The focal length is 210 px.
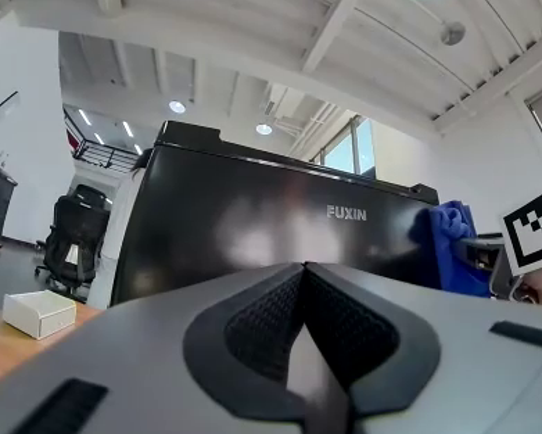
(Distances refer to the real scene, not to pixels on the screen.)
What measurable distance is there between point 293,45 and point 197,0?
37.08 inches

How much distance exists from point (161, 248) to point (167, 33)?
6.645 ft

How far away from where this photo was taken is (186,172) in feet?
0.634

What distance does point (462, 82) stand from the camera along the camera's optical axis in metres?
1.372

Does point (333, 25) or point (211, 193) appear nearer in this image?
point (211, 193)

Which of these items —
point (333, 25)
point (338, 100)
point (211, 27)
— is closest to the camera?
point (333, 25)

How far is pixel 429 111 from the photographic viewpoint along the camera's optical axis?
75.70 inches

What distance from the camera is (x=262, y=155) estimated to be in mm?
213

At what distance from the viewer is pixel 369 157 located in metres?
4.002

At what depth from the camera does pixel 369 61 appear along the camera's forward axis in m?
1.479

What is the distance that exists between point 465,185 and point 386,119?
1.223 metres

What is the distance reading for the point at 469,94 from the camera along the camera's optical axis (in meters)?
1.494

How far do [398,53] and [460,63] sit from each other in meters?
0.724

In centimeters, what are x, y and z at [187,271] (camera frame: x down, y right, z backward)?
(4.7, -7.0, -18.1)

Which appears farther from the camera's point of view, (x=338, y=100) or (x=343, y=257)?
(x=338, y=100)

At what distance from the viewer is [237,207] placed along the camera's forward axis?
0.198 meters

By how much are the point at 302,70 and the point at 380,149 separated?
2326 mm

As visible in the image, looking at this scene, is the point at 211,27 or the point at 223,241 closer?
the point at 223,241

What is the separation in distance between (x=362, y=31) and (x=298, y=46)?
0.602 m

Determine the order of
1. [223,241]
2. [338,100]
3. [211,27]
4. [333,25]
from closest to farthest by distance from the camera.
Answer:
[223,241] < [333,25] < [211,27] < [338,100]

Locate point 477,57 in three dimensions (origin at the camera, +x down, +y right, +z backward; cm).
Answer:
(-144.1, 201.8, -103.3)

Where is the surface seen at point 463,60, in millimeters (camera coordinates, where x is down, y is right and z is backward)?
(-1432, 1885, -1126)

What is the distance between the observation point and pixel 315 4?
1.052m
